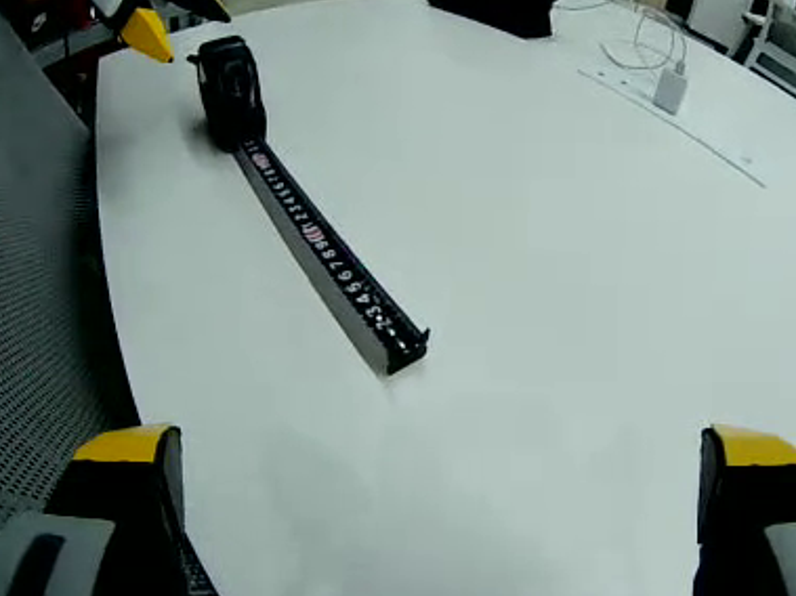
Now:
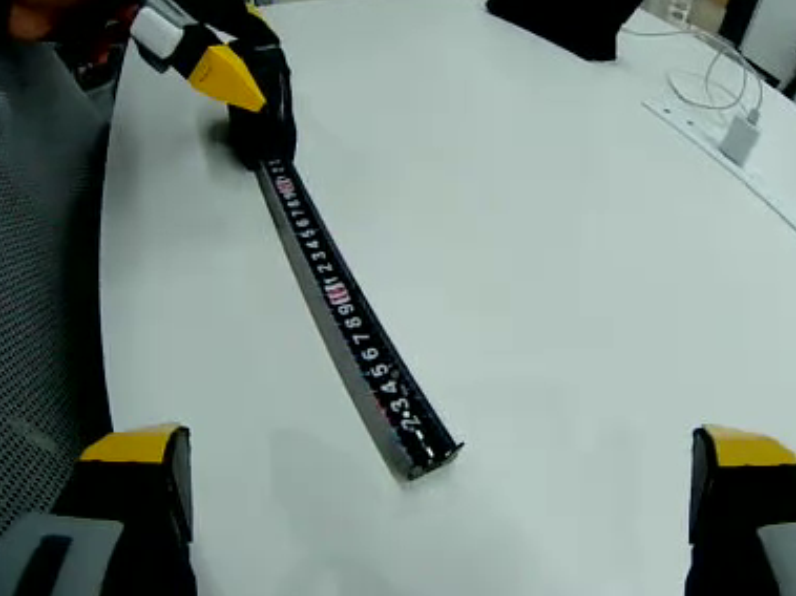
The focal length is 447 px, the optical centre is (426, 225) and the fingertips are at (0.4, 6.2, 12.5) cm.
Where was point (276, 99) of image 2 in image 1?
[246, 89]
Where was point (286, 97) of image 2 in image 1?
[255, 86]
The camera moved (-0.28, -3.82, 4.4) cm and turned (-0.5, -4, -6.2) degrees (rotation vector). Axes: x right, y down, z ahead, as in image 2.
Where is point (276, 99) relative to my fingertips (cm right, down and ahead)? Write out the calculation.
Same point in image 1: (246, 89)
Lens distortion: too large to triangulate
Depth by eye ≈ 29.4 cm
Right of the camera ≈ -10.6 cm
Down from the camera ≈ -8.9 cm
From the fingertips = (right, down, depth) − fingertips = (-10.6, -8.9, 29.4) − (0.4, 6.2, 12.5) = (-11.0, -15.1, 16.9) cm
Would the fingertips close on that exact spot? no
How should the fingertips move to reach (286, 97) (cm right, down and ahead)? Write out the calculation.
Same point in image 1: (255, 86)
Lens distortion: too large to triangulate
Depth by eye ≈ 30.2 cm
Right of the camera ≈ -10.1 cm
Down from the camera ≈ -9.2 cm
From the fingertips = (right, down, depth) − fingertips = (-10.1, -9.2, 30.2) − (0.4, 6.2, 12.5) = (-10.5, -15.4, 17.7) cm
Would the fingertips close on that exact spot? no
